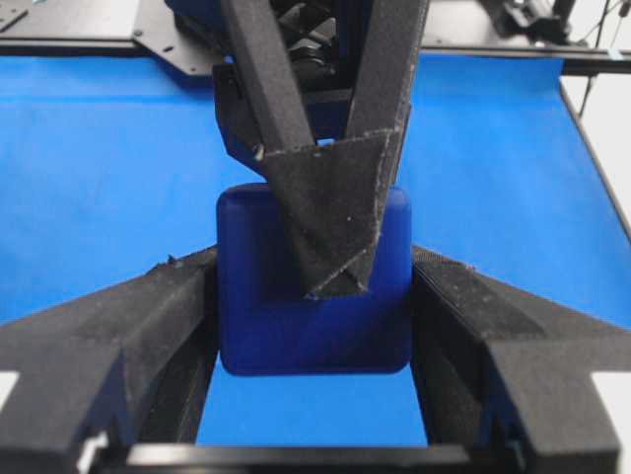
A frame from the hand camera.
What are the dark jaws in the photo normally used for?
Gripping and holding objects
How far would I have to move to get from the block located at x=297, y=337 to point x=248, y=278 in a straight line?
Straight-line distance, the block located at x=297, y=337 to point x=248, y=278: 0.7 in.
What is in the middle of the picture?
It is a dark blue block with rounded corners.
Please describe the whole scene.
Dark gripper parts reach in from the top and from both lower sides around a dark blue, block-like object. Behind it is a bright blue surface, with metal frame parts along the top edge.
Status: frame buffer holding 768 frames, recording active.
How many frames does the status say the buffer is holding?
The buffer is holding 768 frames.
